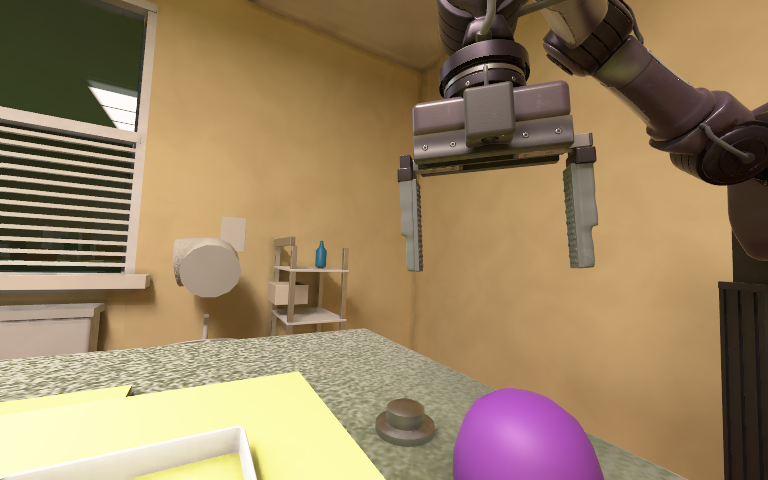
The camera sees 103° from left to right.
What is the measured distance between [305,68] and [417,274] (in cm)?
189.0

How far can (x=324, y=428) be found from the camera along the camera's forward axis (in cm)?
26.7

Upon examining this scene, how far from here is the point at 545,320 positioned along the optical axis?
1725mm

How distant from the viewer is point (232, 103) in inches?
81.96

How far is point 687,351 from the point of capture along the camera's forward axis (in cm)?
121.9

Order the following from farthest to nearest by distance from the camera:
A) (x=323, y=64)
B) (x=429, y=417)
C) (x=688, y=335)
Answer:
(x=323, y=64), (x=688, y=335), (x=429, y=417)

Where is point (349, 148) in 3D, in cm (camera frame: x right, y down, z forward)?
(-27.9, -74.1, 250.7)

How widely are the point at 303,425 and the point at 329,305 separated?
7.090ft

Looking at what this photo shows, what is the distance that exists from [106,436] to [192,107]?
2.224 m

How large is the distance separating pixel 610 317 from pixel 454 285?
104.9cm

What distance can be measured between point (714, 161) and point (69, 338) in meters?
2.355

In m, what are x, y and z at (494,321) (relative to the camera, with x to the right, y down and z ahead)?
(0.721, 0.532, 2.021)

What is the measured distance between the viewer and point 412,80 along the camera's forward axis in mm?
2854

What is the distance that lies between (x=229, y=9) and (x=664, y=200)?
2744mm

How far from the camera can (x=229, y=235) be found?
204.3 cm

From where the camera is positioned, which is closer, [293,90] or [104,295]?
[104,295]

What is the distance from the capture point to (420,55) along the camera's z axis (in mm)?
2660

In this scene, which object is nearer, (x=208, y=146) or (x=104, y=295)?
(x=104, y=295)

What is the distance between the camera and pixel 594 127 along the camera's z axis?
5.149 feet

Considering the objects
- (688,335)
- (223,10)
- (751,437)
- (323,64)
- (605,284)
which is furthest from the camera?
(323,64)

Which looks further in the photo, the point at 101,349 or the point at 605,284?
the point at 101,349

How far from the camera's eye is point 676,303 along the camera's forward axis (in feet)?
4.121

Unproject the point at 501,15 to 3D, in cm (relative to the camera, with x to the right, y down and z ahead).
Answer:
(8.6, -16.3, 22.5)
